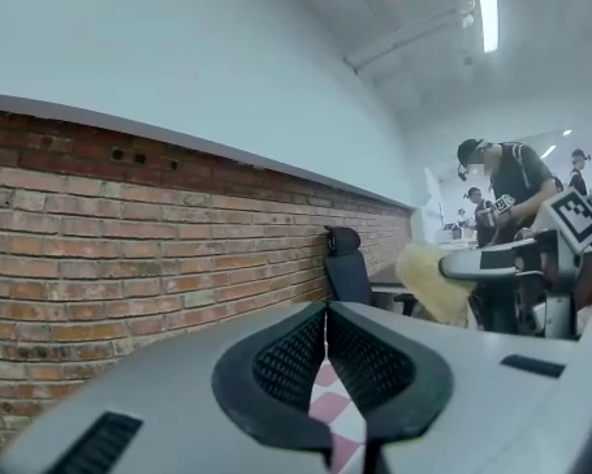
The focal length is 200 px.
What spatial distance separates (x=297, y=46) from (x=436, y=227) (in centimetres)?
361.5

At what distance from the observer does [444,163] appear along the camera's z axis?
8.185 ft

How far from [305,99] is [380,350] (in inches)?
48.30

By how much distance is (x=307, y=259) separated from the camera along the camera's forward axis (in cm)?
108.1

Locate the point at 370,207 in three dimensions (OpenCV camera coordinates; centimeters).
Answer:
(68.4, -26.2, 171.5)

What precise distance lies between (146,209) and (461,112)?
156.85 inches

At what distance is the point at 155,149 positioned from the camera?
58.9 centimetres

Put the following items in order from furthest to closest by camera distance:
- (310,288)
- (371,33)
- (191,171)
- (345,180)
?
(371,33) > (345,180) > (310,288) > (191,171)

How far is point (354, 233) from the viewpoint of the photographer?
119.8 cm

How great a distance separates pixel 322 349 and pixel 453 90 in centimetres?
394.4

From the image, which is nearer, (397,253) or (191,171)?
(191,171)

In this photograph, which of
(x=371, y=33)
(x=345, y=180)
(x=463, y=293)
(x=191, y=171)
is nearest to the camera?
(x=463, y=293)

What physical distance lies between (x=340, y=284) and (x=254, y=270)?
41.5cm

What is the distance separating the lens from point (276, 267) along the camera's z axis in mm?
934

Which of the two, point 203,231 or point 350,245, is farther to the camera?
point 350,245

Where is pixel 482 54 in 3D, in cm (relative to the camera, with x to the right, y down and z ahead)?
(206.7, -201.2, 102.2)

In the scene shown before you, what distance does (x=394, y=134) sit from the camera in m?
2.362

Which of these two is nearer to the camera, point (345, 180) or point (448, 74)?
point (345, 180)

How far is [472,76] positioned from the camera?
162.7 centimetres

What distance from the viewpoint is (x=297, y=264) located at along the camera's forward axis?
3.363 ft

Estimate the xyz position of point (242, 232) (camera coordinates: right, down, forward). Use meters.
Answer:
(-0.224, -0.017, 0.827)

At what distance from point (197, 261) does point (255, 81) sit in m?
0.802

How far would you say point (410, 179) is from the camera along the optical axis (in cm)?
263.5
